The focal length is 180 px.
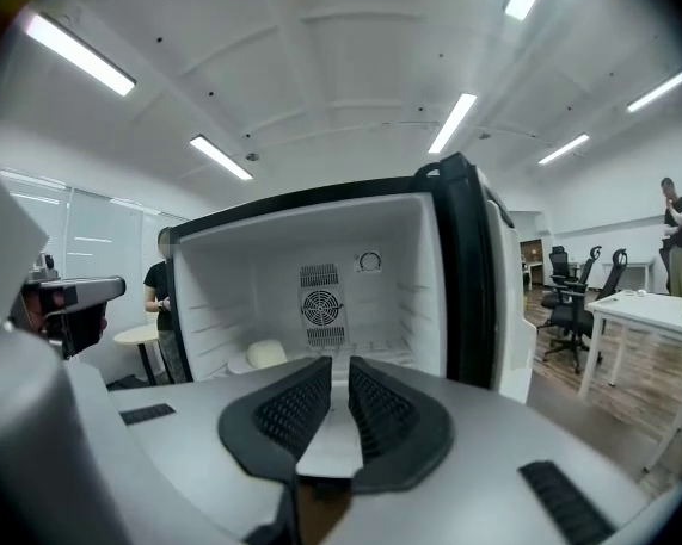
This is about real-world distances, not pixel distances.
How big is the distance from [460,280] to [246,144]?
406.8 centimetres

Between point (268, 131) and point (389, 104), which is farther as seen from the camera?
point (268, 131)

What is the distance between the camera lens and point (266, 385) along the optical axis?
2.49 inches

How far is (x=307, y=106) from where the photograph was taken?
217.3 cm

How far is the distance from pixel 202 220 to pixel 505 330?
1.341 ft

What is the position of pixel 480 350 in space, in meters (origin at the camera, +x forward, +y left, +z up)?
(0.147, -0.141, -0.080)

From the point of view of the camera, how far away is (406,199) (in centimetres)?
19.7

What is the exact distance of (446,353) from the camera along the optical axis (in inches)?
7.37

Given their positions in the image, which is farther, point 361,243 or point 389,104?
point 389,104

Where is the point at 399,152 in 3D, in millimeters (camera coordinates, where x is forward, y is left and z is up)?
(3227, -1215, 2520)

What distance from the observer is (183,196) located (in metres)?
2.513

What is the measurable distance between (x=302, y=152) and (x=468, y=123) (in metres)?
3.199

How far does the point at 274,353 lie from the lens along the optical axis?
303 mm

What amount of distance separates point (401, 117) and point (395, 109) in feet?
0.767

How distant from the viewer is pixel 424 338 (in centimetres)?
23.6

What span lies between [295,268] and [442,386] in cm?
39.3

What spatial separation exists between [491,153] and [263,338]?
200.71 inches

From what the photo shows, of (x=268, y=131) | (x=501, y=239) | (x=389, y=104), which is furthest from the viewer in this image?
(x=268, y=131)

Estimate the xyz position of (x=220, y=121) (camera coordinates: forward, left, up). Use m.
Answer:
(1.968, 1.884, 2.335)

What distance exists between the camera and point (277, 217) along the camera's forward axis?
0.697 feet

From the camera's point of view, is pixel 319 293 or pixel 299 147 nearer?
pixel 319 293

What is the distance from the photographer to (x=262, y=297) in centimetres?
42.9

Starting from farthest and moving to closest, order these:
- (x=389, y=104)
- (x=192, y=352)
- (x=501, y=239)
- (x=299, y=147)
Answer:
1. (x=299, y=147)
2. (x=389, y=104)
3. (x=192, y=352)
4. (x=501, y=239)
